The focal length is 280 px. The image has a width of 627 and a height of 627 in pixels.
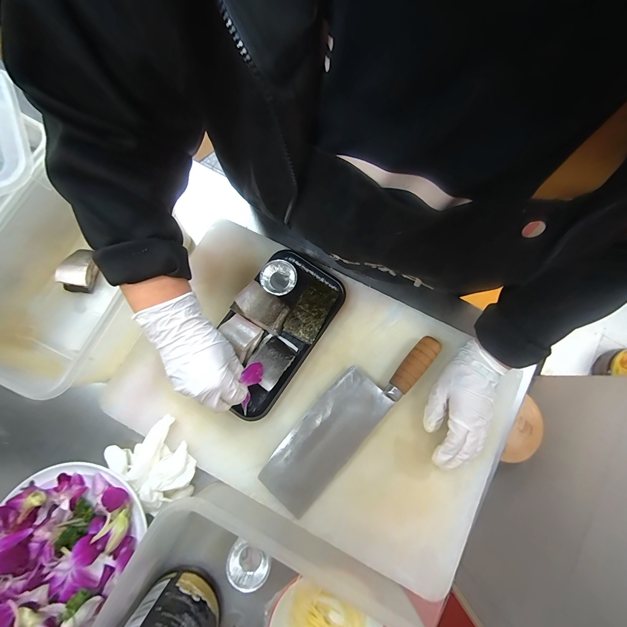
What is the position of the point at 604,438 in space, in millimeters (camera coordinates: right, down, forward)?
(885, 380, 858)

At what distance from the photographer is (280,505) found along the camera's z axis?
389 millimetres

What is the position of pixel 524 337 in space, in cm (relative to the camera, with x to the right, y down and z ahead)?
(25.2, 2.9, 33.7)

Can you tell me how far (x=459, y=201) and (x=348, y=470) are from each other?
36.2 centimetres

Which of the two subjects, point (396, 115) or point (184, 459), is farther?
point (184, 459)

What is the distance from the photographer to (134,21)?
178 millimetres

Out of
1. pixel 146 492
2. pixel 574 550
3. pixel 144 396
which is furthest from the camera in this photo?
pixel 574 550

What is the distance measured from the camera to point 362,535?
0.381m

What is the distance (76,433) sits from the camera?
1.411ft

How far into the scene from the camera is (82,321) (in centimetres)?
45.8

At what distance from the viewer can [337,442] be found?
1.303ft

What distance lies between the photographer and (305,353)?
1.347 feet

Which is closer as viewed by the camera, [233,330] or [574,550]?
[233,330]

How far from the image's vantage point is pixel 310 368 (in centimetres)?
42.7

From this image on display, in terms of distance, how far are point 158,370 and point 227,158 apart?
0.311 metres

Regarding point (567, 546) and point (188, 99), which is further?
point (567, 546)

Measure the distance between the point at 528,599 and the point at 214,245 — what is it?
1255 millimetres

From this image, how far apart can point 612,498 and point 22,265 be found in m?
1.443

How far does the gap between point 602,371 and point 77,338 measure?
1.717 meters

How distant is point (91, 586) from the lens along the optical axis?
0.314 meters

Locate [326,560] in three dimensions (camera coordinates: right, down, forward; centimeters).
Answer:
(1.6, 31.8, 36.3)

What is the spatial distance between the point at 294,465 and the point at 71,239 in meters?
0.535

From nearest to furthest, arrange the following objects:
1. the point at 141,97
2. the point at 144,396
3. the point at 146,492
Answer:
the point at 141,97, the point at 146,492, the point at 144,396
